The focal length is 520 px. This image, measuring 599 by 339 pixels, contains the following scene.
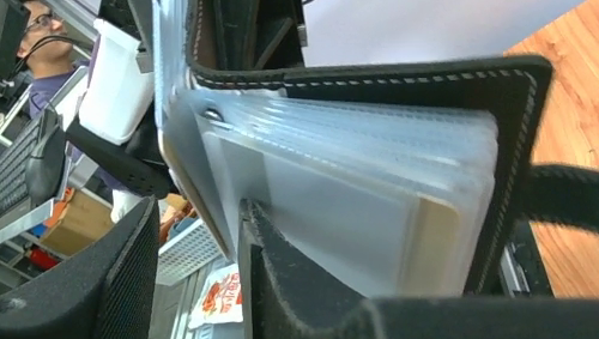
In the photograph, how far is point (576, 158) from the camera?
53.2 cm

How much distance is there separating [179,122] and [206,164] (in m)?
0.014

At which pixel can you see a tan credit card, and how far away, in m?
(443, 241), 0.114 m

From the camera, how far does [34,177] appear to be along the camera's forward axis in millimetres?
578

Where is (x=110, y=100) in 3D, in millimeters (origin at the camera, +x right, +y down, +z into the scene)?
(-137, -50, 358)

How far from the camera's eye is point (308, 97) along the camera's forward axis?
0.117 meters

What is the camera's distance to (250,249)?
0.342 feet

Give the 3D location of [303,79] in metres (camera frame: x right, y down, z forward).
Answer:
(0.001, -0.020, 0.117)

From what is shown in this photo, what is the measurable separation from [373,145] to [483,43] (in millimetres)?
668

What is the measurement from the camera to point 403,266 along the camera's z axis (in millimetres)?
123

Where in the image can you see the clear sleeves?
(342, 163)

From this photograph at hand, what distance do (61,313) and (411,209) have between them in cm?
7.1

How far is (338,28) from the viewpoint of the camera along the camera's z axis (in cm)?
71.2

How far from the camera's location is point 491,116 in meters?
0.109

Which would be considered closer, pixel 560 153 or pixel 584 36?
pixel 560 153

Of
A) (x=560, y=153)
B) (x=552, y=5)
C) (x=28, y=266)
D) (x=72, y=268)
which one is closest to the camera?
(x=72, y=268)

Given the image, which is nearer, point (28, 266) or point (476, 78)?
point (476, 78)

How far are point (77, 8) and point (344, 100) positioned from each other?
2.243 ft

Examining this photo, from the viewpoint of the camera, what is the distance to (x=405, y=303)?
35 mm
